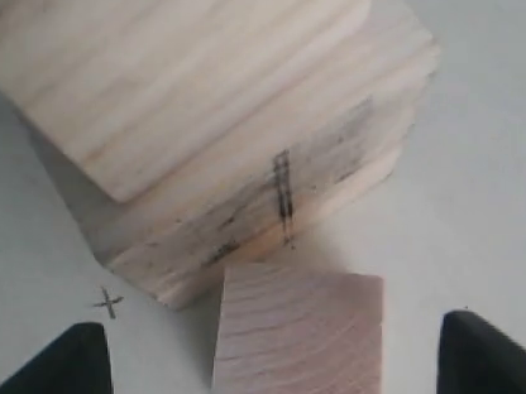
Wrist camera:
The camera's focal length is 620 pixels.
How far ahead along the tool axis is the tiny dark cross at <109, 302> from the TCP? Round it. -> In the pointing direction, the distance still to close between the jaws and the tiny dark cross at <109, 302> is 0.07 m.
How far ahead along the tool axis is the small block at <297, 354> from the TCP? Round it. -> In the pointing direction, the distance still to close between the jaws and the small block at <297, 354> is 0.02 m.
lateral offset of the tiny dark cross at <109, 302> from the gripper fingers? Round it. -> Lining my fingers up with the tiny dark cross at <109, 302> takes a sideways move of 0.05 m left.
